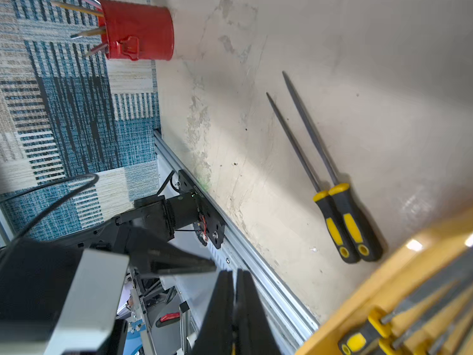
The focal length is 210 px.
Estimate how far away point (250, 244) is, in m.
0.344
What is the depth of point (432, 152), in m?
0.136
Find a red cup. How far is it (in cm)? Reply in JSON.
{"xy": [139, 36], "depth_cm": 38.8}
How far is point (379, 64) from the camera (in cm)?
15.1
